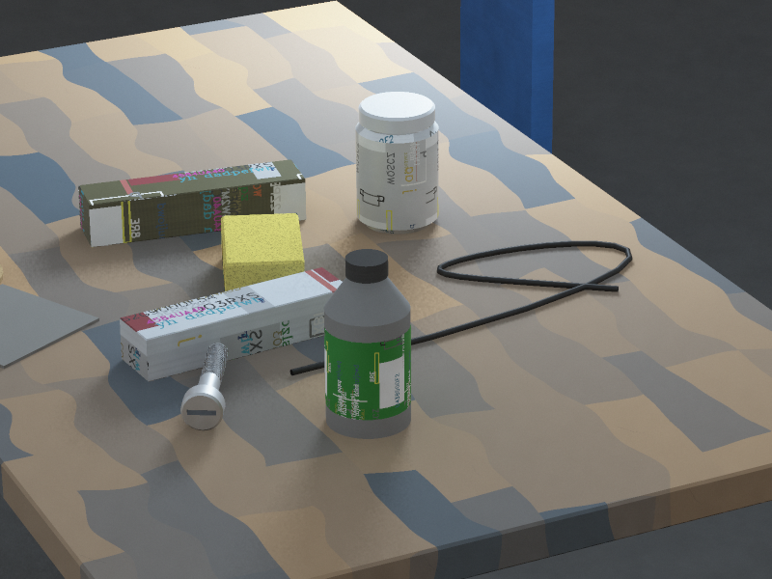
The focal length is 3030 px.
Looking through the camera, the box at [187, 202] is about 245 cm away.
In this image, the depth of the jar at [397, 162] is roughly 243 cm.
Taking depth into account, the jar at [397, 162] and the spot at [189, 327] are 29 cm apart.
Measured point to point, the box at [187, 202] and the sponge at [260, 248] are 13 cm apart.
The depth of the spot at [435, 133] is 244 cm.
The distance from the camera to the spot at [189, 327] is 223 cm.
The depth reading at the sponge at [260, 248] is 235 cm.
